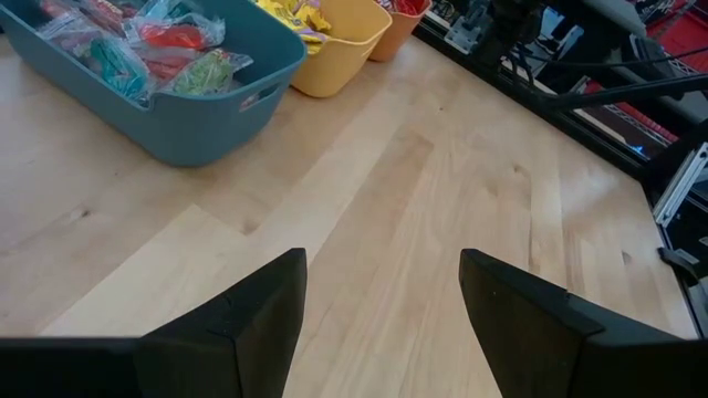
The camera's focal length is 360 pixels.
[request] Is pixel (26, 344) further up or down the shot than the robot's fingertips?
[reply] down
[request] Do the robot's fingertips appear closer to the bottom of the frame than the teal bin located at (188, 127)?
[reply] yes
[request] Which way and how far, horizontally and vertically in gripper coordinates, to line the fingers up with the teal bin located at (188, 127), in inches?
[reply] left by 4.7 in, up by 0.9 in
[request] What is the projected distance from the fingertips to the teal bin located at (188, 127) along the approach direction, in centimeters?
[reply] 13.5 cm
